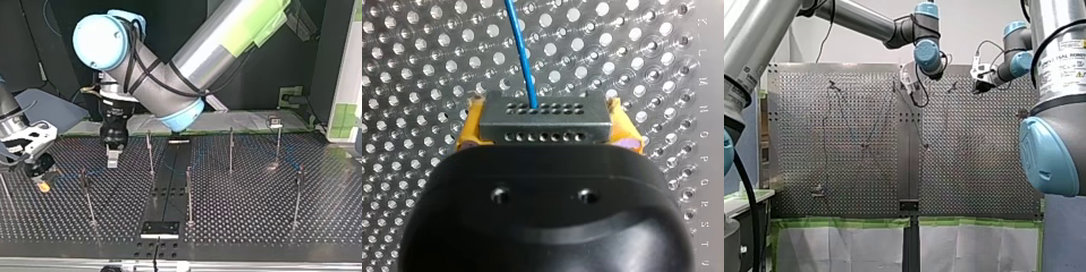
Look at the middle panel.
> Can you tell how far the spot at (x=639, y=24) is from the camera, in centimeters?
23.5
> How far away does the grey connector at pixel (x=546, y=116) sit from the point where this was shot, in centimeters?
12.5
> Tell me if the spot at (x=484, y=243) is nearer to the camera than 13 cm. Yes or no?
yes
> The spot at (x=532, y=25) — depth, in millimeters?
247
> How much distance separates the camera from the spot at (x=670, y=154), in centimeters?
26.6
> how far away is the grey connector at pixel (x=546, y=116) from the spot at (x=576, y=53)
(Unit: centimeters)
13.7
